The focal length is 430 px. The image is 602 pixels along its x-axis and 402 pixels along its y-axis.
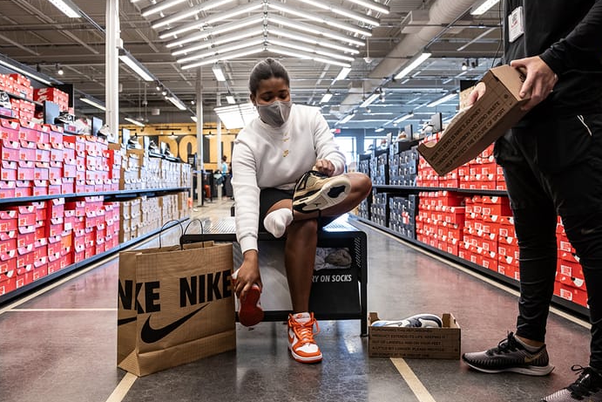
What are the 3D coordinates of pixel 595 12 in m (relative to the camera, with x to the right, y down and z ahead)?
(0.82, -0.53, 1.22)

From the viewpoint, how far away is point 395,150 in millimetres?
6888

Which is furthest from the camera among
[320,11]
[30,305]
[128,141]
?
[320,11]

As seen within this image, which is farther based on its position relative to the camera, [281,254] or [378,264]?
[378,264]

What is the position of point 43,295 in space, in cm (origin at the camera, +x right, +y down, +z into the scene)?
(-184, 67, 305)

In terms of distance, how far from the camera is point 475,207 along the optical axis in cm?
399

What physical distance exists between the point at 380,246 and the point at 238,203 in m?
3.96

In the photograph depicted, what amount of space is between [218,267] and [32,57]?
1430 cm

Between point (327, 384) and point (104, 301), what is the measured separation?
1.90 m

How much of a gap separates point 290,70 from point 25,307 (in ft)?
42.5

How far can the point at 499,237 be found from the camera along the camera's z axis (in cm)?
352

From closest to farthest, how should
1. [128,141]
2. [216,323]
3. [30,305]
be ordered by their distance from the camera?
[216,323] < [30,305] < [128,141]

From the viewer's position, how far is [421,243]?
5.41 meters

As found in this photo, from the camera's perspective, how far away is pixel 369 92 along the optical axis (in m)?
15.9

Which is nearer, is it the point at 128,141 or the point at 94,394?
the point at 94,394

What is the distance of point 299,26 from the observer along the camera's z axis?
706 centimetres

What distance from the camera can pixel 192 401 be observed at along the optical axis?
1454mm

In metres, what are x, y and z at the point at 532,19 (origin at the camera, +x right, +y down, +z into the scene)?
(0.74, -0.58, 1.40)

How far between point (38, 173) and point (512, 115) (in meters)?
3.30

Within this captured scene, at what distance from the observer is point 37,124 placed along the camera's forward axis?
3.27m

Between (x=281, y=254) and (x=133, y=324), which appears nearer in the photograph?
(x=133, y=324)

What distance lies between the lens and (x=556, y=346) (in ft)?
6.60

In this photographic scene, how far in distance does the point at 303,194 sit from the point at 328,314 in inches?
24.6
